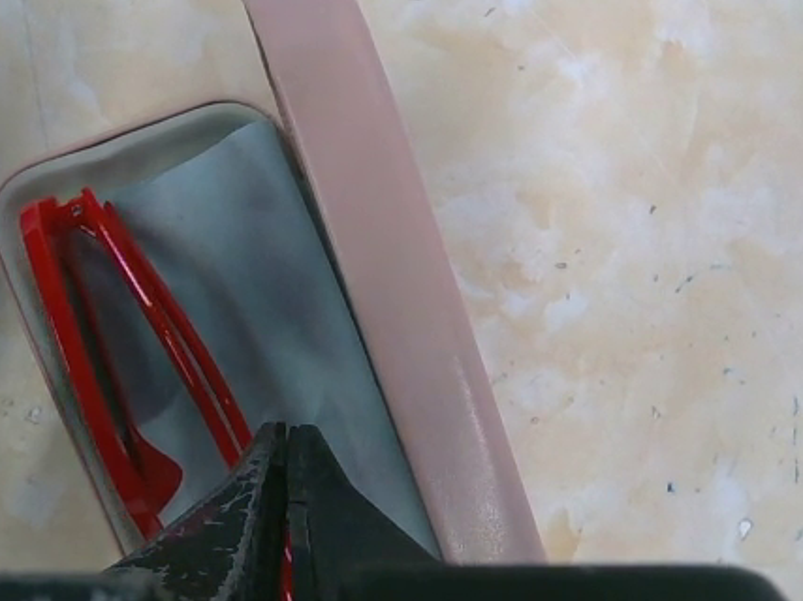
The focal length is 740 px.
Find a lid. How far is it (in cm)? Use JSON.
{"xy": [326, 70], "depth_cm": 9.6}
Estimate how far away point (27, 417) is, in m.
0.177
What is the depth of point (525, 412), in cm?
19.3
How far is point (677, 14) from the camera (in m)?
0.188
